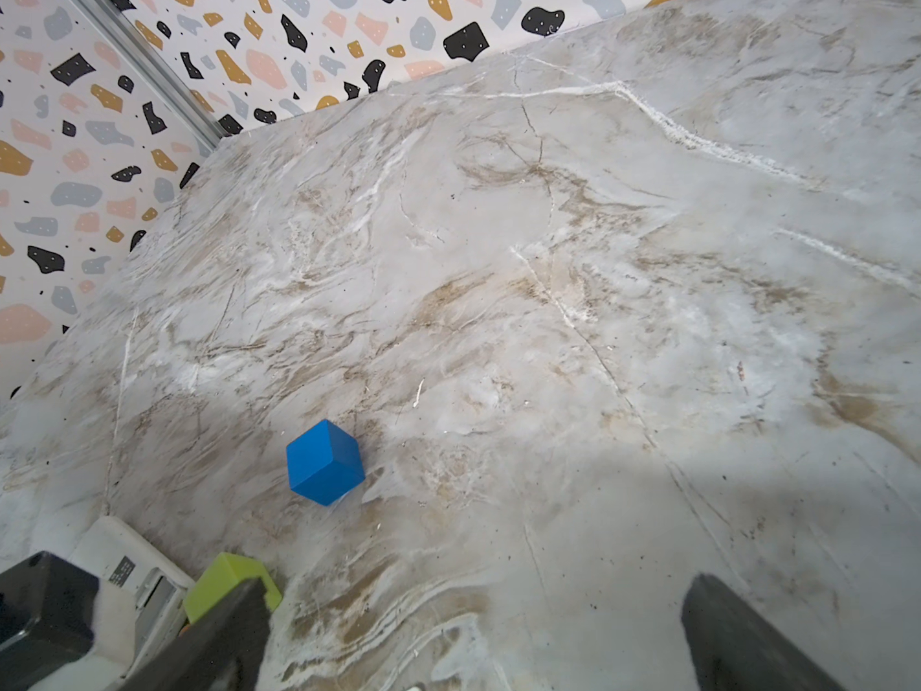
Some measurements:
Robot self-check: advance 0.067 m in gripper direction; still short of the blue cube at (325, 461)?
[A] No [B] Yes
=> [B]
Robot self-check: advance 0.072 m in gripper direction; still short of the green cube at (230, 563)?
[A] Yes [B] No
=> [A]
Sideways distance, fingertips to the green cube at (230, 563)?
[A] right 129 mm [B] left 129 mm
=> [B]
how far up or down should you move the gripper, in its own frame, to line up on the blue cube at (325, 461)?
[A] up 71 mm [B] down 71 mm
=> [B]
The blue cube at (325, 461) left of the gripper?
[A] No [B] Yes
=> [B]
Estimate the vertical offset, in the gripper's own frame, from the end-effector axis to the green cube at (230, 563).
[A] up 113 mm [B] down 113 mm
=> [B]
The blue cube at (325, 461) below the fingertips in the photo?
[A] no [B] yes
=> [A]
